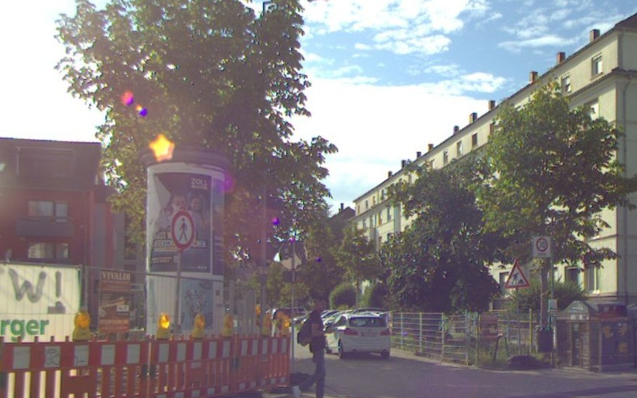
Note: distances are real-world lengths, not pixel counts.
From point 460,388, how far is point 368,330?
11.4 meters

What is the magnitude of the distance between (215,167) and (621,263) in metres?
31.0

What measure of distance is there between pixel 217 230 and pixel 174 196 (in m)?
1.04

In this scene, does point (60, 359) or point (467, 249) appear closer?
point (60, 359)

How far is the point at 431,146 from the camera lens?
69844 millimetres

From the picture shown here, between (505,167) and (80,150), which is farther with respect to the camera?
(80,150)

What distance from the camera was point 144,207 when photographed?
1306cm

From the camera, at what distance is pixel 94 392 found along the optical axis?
36.3ft

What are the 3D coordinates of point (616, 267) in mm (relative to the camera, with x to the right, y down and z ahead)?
(16104, 3530, 38152)

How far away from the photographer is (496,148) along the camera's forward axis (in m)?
20.9

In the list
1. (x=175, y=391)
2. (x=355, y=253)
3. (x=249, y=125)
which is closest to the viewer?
(x=175, y=391)

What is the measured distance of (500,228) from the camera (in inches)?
918

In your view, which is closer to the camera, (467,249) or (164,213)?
(164,213)

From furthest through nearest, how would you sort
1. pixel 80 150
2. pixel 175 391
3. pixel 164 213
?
pixel 80 150, pixel 164 213, pixel 175 391

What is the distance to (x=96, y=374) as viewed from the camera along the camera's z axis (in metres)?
11.1

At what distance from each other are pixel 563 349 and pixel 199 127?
1137 centimetres

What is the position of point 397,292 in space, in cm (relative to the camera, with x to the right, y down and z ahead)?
(332, 375, 2989)

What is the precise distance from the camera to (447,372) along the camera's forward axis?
645 inches

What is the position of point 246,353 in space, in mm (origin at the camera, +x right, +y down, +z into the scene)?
(-1246, 2569, 12490)

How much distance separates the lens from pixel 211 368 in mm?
11494

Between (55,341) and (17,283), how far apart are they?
32.2 inches

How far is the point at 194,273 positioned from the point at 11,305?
3170 millimetres

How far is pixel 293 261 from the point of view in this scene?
49.5 ft
